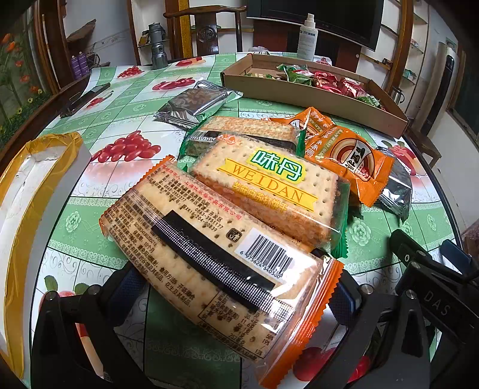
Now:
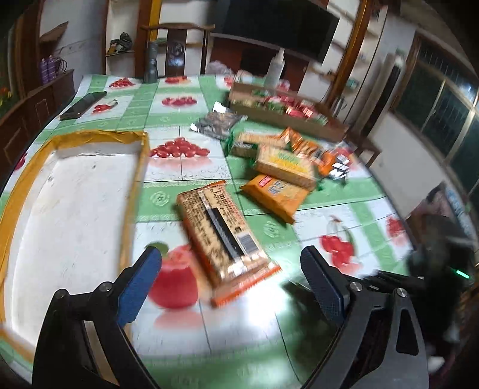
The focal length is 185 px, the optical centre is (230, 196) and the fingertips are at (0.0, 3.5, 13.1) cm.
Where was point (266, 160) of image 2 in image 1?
[214, 168]
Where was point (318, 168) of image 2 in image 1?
[353, 185]
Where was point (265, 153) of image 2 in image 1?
[222, 154]
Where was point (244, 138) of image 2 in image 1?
[214, 126]
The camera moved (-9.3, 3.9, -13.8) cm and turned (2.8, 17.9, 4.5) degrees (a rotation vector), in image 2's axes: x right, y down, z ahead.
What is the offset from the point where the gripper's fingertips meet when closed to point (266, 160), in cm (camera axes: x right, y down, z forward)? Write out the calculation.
Same point in image 1: (214, 168)
Lens distortion: small
Without the rotation = (214, 168) rotated by (-2.8, -17.9, -4.5) degrees = (150, 179)
Shift in x = 150 - 266 = -116 px
Pixels from centre = 150 - 230 = -80 px
Depth = (focal length * move right - pixels from centre * move ahead) / shift = (185 * (-9.3) - (-80) * (-13.8)) / (-116) = (-1720.5 - 1104) / (-116) = -2824.5 / (-116) = 24.3 cm
Right of the camera: about 4.9 cm
Down from the camera: about -4.9 cm
Offset = (right, down, depth) - fingertips = (4.9, -4.9, 24.3) - (0.0, 3.5, 13.1) = (4.9, -8.4, 11.2) cm
Would the fingertips close on that exact spot? no
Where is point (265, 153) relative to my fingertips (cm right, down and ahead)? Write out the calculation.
Same point in image 1: (222, 154)
Lens distortion: small
Without the rotation = (222, 154) rotated by (-2.8, -17.9, -4.5) degrees = (159, 164)
Shift in x = 159 - 265 = -106 px
Pixels from centre = 159 - 230 = -71 px
Depth = (focal length * move right - pixels from centre * move ahead) / shift = (185 * (-9.3) - (-71) * (-13.8)) / (-106) = (-1720.5 - 979.8) / (-106) = -2700.3 / (-106) = 25.5 cm
Right of the camera: about 5.0 cm
Down from the camera: about -6.1 cm
Offset = (right, down, depth) - fingertips = (5.0, -6.1, 25.5) - (0.0, 3.5, 13.1) = (5.0, -9.6, 12.4) cm
Would the fingertips close on that exact spot? no
